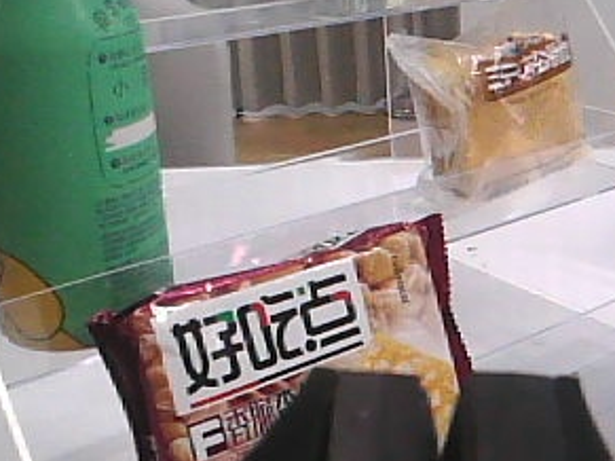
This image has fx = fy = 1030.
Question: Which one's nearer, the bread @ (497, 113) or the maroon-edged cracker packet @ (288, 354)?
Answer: the maroon-edged cracker packet

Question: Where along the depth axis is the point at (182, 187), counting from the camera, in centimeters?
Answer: 90.9 cm

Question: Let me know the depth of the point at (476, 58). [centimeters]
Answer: 47.1 cm

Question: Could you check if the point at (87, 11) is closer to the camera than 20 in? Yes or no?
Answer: yes

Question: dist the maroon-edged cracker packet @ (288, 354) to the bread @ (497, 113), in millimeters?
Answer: 170 mm

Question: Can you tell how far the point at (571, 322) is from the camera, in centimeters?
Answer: 59.8 cm

